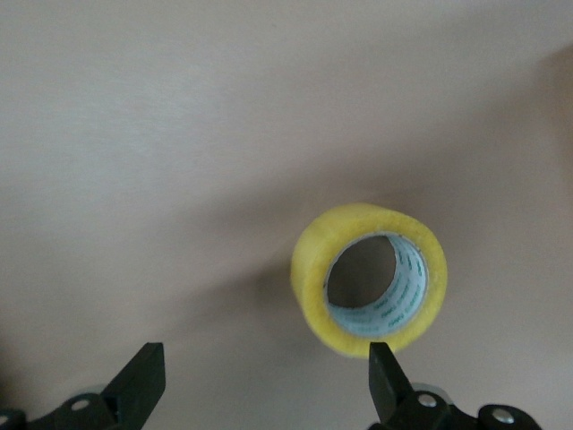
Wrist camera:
1. Checking: how far is the spot at pixel x=73, y=206 from my camera right now (centimetres)?
About 24.8 centimetres.
2. How much distance separates the camera from the spot at pixel x=328, y=127 (centimetres)?
Estimated at 27.0 centimetres.
3. the camera and the spot at pixel x=32, y=352 less than 11 centimetres apart?
nope
4. Is the spot at pixel x=375, y=38 more than 50 centimetres from where the picture was taken?
nope
5. What depth does the camera see the spot at pixel x=144, y=317 at (centimetres)?
Close to 27.0 centimetres.
6. What is the depth value of the spot at pixel x=376, y=296 (centimetres)?
29.7 centimetres.
